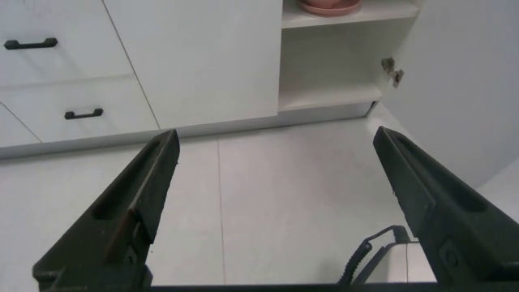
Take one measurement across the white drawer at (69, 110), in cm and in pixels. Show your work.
Real span ≈ 36.8 cm
Opposite edges: (17, 116), (146, 102)
Span in pixels = √((146 − 17)² + (116 − 102)²) = 130 px
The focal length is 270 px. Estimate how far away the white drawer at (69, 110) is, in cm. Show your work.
Depth = focal length × real span / span in pixels = 270 × 36.8 / 130 = 76.4 cm
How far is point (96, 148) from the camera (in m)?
0.953
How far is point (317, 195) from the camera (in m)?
0.820
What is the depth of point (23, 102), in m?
0.721
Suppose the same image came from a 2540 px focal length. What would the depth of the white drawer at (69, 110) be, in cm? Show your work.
Depth = focal length × real span / span in pixels = 2540 × 36.8 / 130 = 719.0 cm
